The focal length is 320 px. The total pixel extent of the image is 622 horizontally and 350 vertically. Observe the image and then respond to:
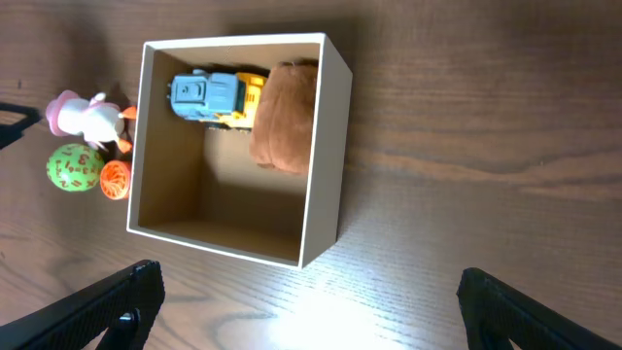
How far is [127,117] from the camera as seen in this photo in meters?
0.434

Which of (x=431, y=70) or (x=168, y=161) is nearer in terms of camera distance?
(x=431, y=70)

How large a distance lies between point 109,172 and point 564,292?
1.726 ft

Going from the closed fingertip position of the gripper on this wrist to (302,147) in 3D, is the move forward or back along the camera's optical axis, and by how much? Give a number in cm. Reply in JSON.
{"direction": "forward", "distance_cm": 17.5}

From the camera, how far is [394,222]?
1.063ft

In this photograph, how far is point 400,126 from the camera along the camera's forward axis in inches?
12.73

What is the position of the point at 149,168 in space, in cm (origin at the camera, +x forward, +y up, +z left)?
(32.4, 0.5, 16.4)

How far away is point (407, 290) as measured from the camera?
318 millimetres

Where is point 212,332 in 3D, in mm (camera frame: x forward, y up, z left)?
(397, -202, 121)

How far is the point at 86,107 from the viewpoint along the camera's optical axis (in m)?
0.432

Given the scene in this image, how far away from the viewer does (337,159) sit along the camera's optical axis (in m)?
0.316

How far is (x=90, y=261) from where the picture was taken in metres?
0.471

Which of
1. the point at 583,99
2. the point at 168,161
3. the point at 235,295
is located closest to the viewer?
the point at 583,99

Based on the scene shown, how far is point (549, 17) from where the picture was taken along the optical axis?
11.06 inches

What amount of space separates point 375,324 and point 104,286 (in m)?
0.307

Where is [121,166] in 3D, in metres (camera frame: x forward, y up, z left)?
(0.421, 0.009, 0.250)

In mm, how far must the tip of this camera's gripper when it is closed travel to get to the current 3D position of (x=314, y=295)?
276

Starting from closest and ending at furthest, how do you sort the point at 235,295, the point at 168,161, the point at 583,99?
1. the point at 583,99
2. the point at 168,161
3. the point at 235,295

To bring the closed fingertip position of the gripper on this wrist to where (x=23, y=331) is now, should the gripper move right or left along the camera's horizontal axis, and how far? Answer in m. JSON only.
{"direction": "left", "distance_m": 0.054}

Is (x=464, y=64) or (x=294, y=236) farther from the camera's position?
(x=294, y=236)

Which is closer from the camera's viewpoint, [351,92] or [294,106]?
[294,106]

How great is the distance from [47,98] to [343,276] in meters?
0.546

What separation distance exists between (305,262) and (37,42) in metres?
0.596

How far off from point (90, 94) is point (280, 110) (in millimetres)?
371

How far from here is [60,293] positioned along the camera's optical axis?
1.617 ft

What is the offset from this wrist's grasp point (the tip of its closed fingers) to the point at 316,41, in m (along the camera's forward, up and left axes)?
(0.160, 0.142, -0.007)
